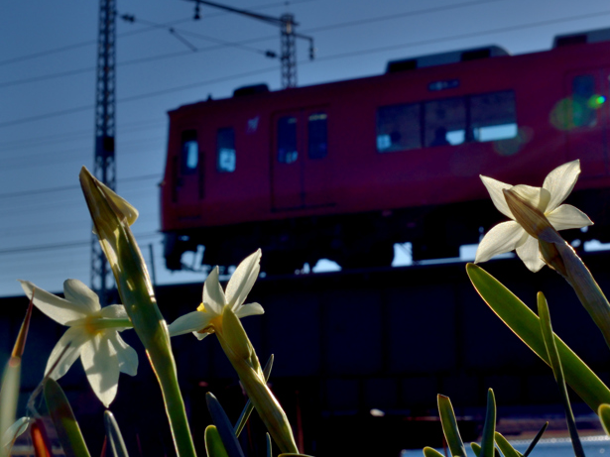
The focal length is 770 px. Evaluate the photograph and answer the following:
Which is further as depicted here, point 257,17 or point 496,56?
point 257,17

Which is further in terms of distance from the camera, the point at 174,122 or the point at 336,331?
the point at 174,122

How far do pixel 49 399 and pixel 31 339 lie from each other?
45.3 ft

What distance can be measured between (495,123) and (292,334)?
4453 millimetres

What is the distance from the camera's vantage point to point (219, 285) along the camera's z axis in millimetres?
705

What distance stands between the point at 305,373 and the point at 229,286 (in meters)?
11.2

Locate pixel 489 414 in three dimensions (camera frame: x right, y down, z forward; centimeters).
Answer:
(16, 16, 68)

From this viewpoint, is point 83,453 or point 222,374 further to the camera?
point 222,374

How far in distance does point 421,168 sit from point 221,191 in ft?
11.6

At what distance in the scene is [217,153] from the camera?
44.3ft

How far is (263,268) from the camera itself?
14.8m

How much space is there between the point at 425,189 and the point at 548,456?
62321 mm

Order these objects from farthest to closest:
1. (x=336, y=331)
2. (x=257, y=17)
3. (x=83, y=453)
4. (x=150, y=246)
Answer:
(x=257, y=17), (x=150, y=246), (x=336, y=331), (x=83, y=453)

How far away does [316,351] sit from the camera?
1177cm

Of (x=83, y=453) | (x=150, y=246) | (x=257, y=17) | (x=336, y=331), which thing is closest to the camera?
(x=83, y=453)

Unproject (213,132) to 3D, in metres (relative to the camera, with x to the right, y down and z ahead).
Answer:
(-1.58, -1.68, 13.64)

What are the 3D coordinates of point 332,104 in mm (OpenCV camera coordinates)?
(461, -2050, 12742)

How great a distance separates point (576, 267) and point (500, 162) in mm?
11112

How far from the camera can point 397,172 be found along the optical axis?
11953mm

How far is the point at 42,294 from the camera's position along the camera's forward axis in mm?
609

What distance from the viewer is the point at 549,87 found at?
11.3 m

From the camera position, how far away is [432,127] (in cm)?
1191

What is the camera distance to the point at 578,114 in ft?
36.5
